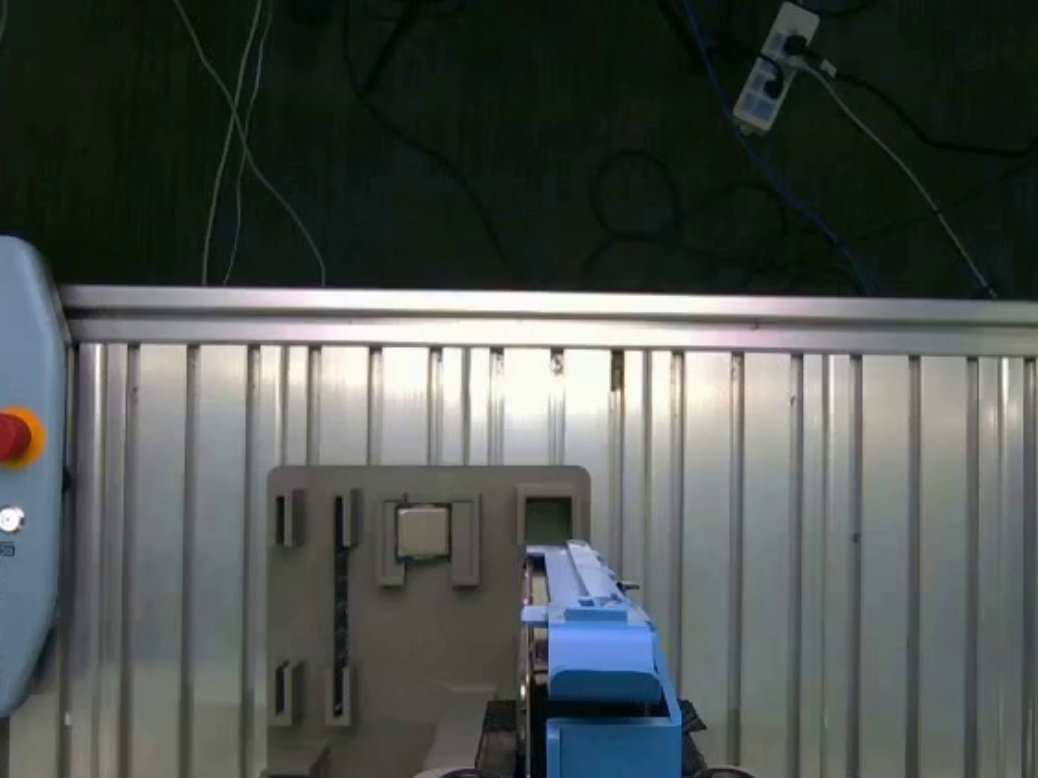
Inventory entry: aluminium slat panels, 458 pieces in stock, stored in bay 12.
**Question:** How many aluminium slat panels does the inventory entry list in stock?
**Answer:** The entry lists 458 pieces in stock.

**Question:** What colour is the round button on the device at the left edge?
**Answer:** Red

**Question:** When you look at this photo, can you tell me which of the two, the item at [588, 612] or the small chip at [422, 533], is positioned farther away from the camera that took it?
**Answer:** The small chip

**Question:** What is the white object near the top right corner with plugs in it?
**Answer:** It is a power strip.

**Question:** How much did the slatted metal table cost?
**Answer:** Can't tell from the photo

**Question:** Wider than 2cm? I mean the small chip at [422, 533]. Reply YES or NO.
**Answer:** YES

